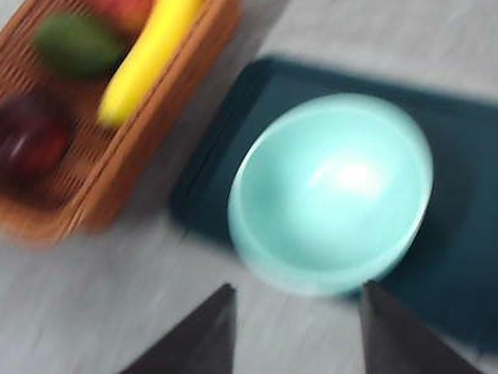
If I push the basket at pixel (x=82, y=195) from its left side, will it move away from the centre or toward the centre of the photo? Toward the centre.
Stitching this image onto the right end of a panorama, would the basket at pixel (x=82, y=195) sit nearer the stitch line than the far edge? Yes.
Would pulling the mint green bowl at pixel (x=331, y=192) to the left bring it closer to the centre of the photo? Yes.
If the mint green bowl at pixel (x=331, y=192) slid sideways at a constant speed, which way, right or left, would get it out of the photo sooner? Right.
